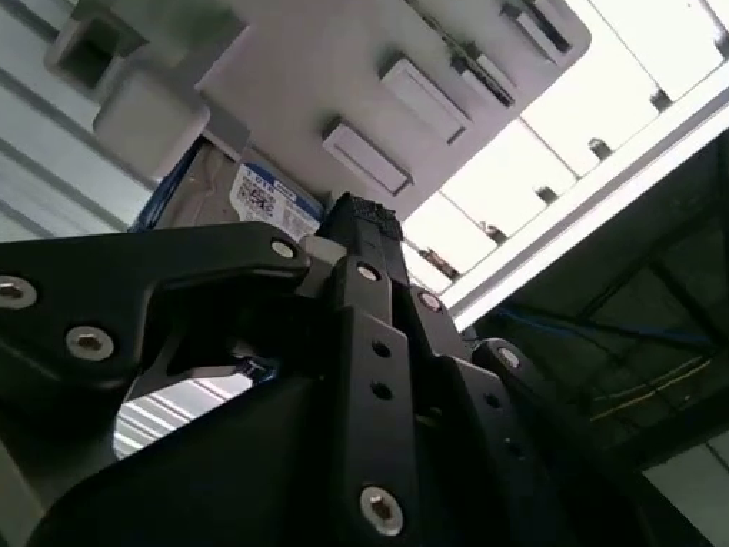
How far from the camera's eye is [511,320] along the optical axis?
1.411 meters

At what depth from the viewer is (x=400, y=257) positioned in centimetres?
14.7

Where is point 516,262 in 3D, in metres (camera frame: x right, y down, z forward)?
(0.102, -0.008, 0.390)

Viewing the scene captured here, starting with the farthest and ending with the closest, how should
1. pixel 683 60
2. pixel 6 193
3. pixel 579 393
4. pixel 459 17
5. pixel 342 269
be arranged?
1. pixel 579 393
2. pixel 6 193
3. pixel 683 60
4. pixel 459 17
5. pixel 342 269

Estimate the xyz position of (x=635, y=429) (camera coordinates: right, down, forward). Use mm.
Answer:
(758, 437, 1645)

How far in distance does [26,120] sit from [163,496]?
334 millimetres

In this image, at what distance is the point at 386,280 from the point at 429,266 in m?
0.269

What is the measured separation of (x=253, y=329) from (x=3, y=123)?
0.303 meters

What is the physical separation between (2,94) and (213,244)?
294 millimetres

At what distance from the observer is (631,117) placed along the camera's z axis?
0.336 metres

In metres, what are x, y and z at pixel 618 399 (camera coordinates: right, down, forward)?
(0.683, 0.340, 1.581)

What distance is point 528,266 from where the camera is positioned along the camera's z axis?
389mm

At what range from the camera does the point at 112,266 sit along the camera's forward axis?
0.267 ft

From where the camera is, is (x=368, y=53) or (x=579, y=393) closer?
(x=368, y=53)

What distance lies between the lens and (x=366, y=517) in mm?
62

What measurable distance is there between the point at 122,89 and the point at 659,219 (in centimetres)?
132.9

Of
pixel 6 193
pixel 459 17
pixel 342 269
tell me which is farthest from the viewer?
pixel 6 193

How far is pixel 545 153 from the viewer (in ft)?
1.136

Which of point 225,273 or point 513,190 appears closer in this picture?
point 225,273

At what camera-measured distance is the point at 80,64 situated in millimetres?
271

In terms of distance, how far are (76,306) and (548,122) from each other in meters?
0.315

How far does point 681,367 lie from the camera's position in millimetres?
1506

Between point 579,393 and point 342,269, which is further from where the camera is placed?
point 579,393
